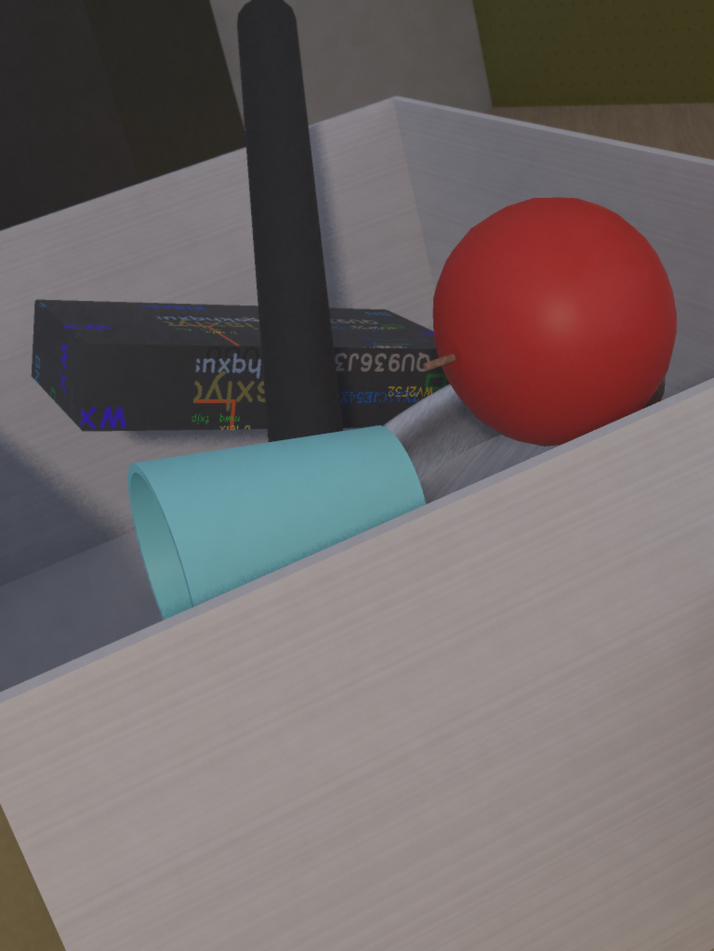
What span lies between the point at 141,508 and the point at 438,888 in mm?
157

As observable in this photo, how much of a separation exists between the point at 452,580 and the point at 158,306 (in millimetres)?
338

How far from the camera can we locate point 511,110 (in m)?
4.607

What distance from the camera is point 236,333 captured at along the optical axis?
1.907 feet

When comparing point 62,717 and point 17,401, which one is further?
point 17,401

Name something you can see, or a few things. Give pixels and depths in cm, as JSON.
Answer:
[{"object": "cup", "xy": [261, 508], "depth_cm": 39.8}]

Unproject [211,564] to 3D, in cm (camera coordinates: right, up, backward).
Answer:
(-4.1, -2.5, -38.8)

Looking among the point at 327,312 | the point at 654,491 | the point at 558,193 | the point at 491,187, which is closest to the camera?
the point at 654,491

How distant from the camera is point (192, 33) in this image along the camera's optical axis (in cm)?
213.4

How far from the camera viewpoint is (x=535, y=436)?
0.435m

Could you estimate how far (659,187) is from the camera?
1.696 feet

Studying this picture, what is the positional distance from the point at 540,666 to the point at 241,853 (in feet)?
0.275

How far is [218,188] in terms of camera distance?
2.221 feet

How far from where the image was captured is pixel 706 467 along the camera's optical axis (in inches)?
13.32

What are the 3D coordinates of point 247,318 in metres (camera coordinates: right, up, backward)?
(-0.049, 0.070, -0.618)

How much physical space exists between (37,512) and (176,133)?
137.6 cm

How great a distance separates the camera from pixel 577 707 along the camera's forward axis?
1.136 ft

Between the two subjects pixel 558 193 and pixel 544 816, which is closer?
pixel 544 816
